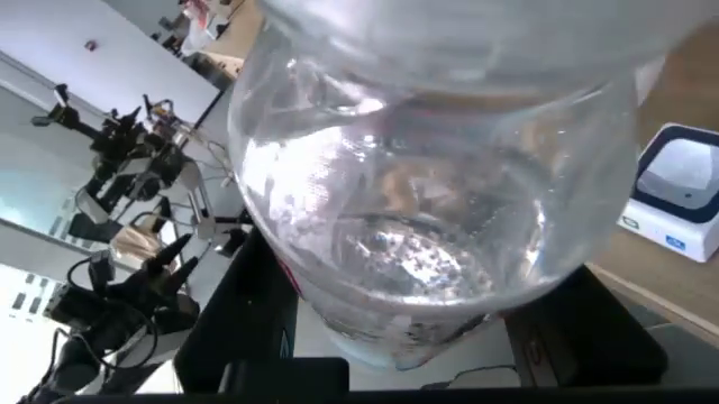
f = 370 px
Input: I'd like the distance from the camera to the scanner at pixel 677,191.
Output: approx. 14.6 inches
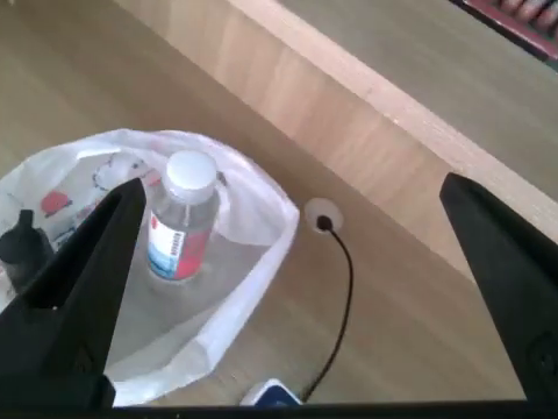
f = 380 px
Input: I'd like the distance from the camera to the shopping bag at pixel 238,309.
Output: approx. 14.4 inches
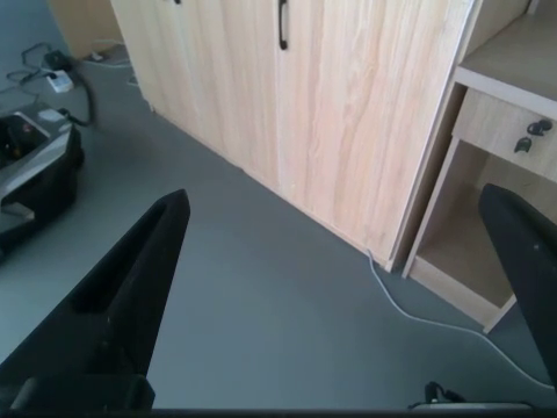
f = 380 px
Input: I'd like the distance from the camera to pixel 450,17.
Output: approx. 24.9 inches
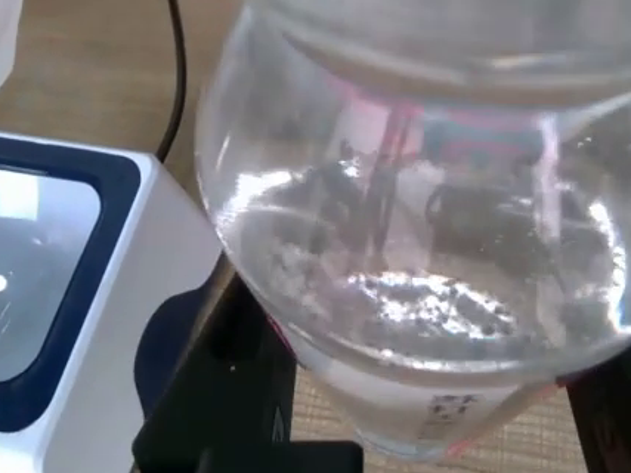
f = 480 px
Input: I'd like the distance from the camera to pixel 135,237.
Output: approx. 6.2 inches
